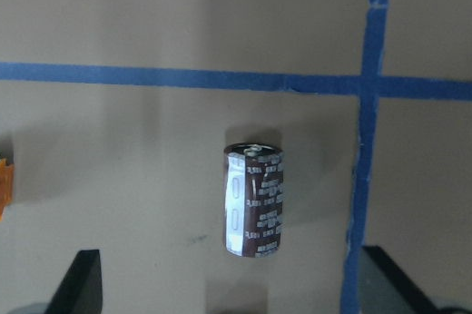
Would a 20 mm advance of the TCP along its approach vector fall short of the capacitor seen at (254, 164)?
Answer:
yes
Camera view: the capacitor seen at (254, 164) left or right of the gripper?
Answer:
right
